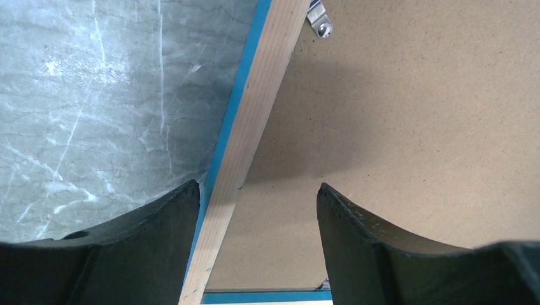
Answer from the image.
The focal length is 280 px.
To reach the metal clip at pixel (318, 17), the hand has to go right.
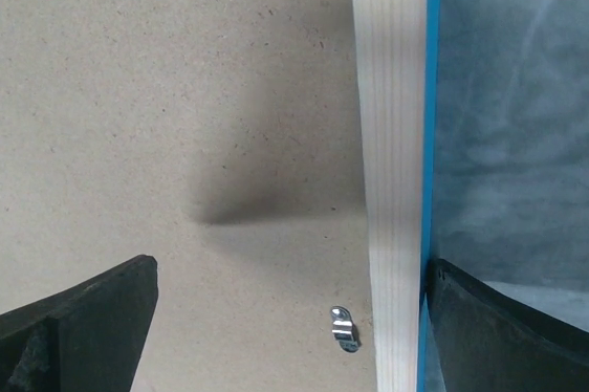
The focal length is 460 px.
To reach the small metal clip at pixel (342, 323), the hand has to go right.
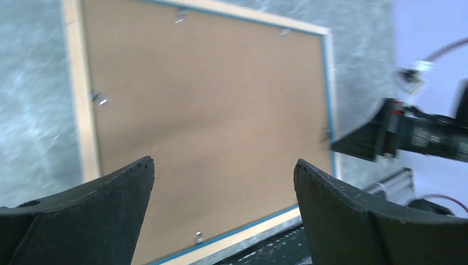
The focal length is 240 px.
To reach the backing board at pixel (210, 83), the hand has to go left.
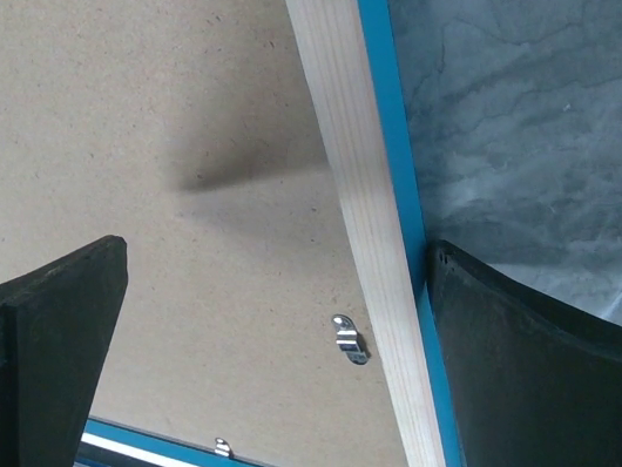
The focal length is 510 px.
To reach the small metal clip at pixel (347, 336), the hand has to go right.
